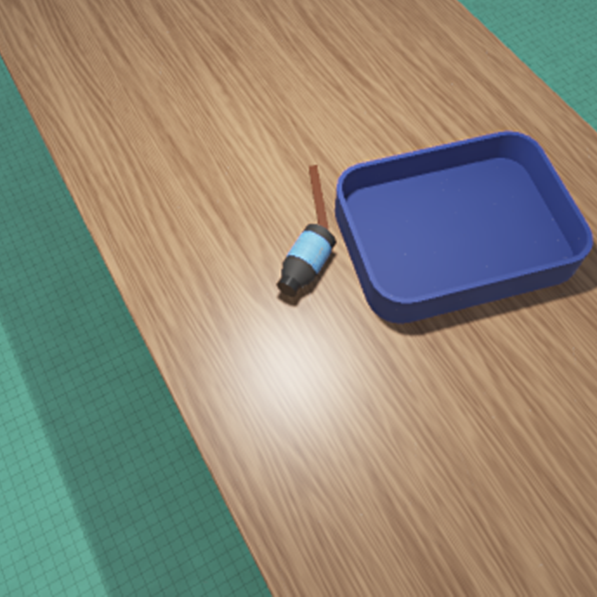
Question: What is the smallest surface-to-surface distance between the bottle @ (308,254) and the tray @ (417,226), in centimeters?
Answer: 1.6

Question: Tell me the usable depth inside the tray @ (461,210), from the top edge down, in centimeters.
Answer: 5.2

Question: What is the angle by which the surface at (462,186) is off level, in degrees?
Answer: 0

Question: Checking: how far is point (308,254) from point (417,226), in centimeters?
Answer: 17.5

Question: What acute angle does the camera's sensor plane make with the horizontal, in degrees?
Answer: 28

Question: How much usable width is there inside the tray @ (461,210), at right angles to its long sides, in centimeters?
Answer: 21.3

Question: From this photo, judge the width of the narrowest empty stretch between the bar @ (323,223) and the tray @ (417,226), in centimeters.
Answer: 1.3

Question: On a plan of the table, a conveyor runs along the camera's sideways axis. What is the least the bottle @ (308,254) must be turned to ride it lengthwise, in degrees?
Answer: 61

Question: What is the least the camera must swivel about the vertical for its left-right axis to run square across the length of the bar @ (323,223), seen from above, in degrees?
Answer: 8

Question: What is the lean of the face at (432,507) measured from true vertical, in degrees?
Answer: 90

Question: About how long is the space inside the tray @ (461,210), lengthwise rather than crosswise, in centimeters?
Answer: 28.9

